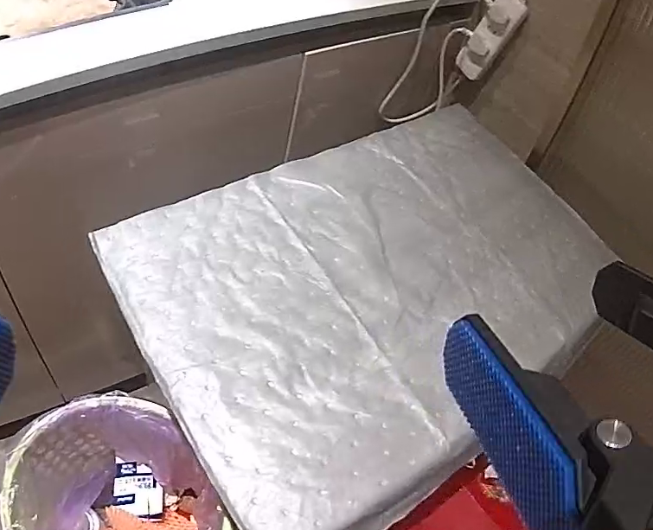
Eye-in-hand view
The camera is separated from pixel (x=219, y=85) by five hundred ninety-one millimetres.
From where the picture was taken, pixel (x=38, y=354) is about seven hundred ninety-two millimetres away.
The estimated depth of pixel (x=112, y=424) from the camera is five hundred seventy-seven millimetres.
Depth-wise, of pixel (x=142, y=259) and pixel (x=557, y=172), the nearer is pixel (x=142, y=259).
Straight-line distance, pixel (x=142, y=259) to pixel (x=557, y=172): six hundred six millimetres.
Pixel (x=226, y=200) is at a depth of five hundred eighty-nine millimetres.
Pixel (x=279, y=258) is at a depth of five hundred fifty-six millimetres.
